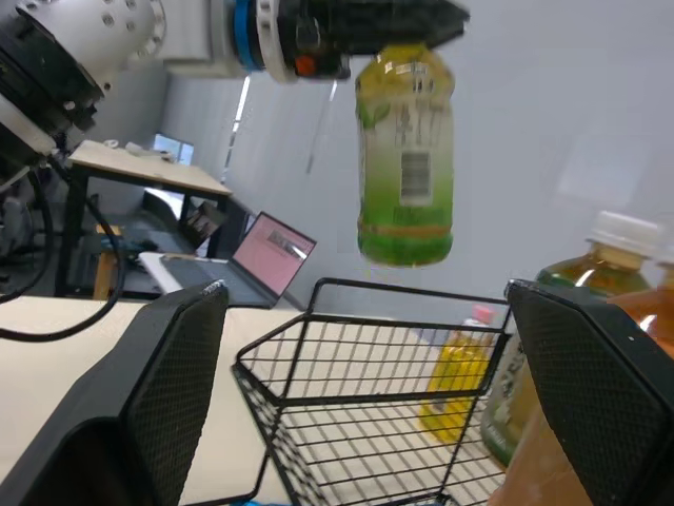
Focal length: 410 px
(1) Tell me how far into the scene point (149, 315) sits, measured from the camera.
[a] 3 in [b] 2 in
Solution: a
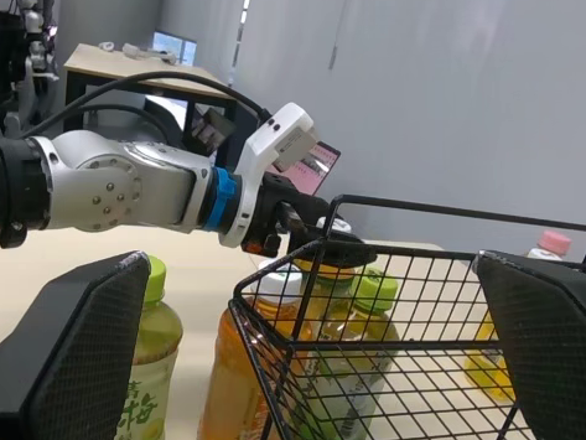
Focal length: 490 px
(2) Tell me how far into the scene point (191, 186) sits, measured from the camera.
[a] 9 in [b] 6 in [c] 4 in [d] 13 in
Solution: d
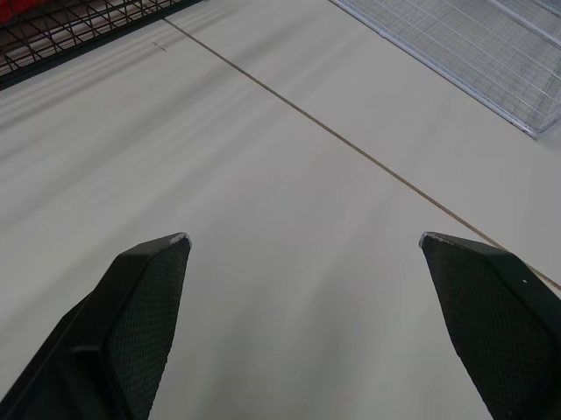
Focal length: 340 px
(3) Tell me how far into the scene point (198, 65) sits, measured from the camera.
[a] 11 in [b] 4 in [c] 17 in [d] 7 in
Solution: a
